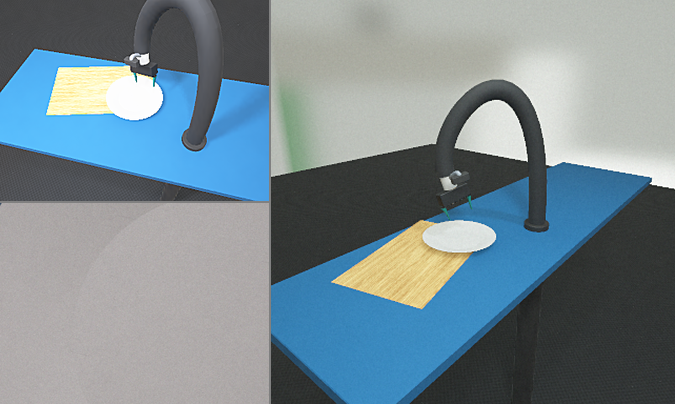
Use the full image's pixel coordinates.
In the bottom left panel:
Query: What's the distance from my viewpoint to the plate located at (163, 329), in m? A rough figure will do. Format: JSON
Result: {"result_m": 0.20}
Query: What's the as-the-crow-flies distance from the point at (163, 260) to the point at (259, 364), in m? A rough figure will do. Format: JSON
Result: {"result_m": 0.07}
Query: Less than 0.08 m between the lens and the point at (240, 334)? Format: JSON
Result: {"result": false}
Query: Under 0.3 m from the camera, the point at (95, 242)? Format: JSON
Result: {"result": true}
